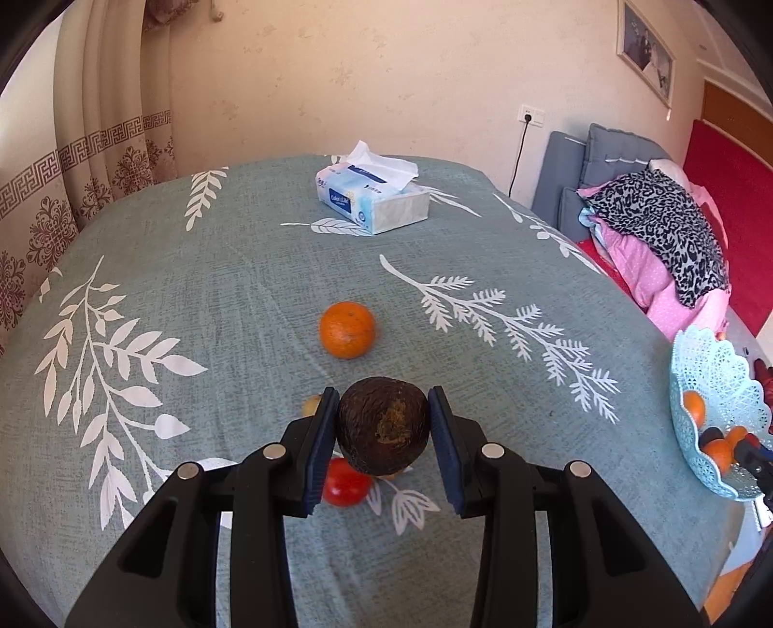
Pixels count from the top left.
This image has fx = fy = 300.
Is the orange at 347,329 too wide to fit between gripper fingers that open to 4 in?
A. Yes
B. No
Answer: B
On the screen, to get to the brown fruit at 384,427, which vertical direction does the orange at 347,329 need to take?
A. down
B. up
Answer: A
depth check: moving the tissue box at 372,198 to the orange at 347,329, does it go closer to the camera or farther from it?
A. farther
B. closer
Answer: B
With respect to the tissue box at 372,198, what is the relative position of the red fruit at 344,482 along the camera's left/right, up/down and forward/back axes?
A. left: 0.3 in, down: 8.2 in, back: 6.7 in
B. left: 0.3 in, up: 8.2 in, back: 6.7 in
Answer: A
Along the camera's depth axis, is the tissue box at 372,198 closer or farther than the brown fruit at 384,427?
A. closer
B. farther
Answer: B
